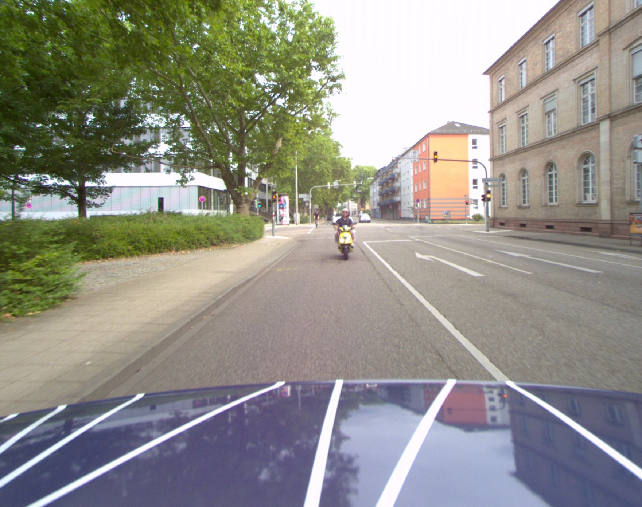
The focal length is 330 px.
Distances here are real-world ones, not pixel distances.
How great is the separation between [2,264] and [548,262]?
39.9 feet

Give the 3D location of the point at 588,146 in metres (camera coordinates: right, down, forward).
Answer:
(14.34, -5.69, 16.34)

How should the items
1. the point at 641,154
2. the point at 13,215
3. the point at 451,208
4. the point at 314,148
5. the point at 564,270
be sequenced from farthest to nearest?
the point at 314,148
the point at 451,208
the point at 641,154
the point at 564,270
the point at 13,215

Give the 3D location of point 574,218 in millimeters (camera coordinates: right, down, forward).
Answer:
(14503, -1978, 18016)

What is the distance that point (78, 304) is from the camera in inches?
238

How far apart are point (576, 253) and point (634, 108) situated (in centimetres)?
748

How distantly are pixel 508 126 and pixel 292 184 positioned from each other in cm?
3676

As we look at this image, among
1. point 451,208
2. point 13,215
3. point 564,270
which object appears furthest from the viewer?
point 451,208

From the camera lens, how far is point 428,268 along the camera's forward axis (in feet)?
30.9

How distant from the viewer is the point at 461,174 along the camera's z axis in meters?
43.2

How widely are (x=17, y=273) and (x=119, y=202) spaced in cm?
4420

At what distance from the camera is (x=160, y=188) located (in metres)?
42.9

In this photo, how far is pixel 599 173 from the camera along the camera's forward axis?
51.8ft

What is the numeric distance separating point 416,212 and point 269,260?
145 ft

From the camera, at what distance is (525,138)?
22.7m

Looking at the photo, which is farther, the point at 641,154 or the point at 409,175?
the point at 409,175

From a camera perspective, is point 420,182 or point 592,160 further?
point 420,182

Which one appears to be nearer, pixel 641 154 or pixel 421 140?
pixel 641 154

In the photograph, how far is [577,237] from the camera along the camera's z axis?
17.4m

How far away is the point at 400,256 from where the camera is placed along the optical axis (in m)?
12.3

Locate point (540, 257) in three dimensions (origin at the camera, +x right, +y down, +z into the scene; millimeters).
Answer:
(7383, 135, 10761)

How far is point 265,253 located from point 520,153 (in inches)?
795

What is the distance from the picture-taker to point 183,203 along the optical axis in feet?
141
